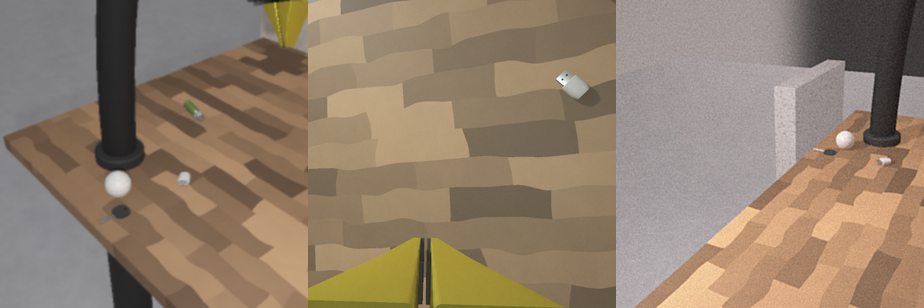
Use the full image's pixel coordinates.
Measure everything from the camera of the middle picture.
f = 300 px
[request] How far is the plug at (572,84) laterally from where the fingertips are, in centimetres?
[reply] 14.9 centimeters to the right
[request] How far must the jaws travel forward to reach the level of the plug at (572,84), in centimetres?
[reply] 20.5 centimeters
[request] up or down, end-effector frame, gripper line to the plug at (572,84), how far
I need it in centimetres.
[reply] 8.0 centimeters up
